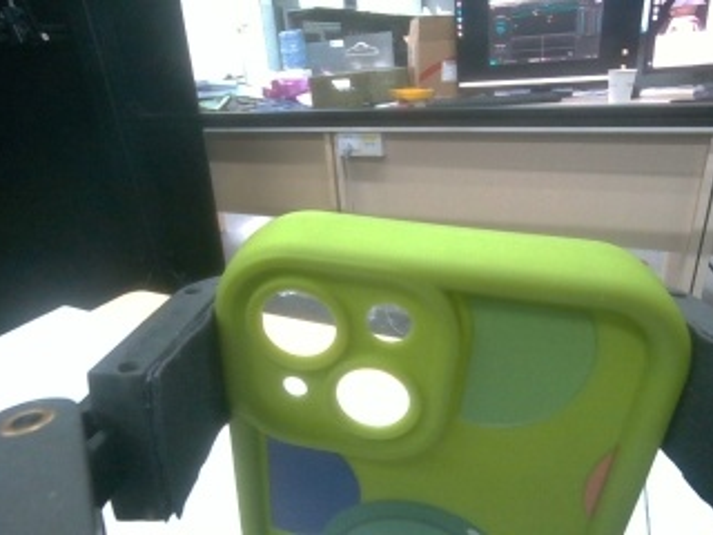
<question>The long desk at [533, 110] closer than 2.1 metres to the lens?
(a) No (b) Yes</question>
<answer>(b)</answer>
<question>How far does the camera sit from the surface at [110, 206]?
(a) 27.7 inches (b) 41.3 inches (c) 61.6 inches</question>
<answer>(c)</answer>
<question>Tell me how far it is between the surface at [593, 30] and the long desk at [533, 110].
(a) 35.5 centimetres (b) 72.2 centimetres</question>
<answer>(b)</answer>
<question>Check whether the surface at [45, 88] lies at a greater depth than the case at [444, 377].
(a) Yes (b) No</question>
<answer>(a)</answer>
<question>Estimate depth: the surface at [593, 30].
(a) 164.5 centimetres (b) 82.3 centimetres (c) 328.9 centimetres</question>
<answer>(a)</answer>
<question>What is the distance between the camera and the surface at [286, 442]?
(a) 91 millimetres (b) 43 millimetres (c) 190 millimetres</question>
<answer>(a)</answer>
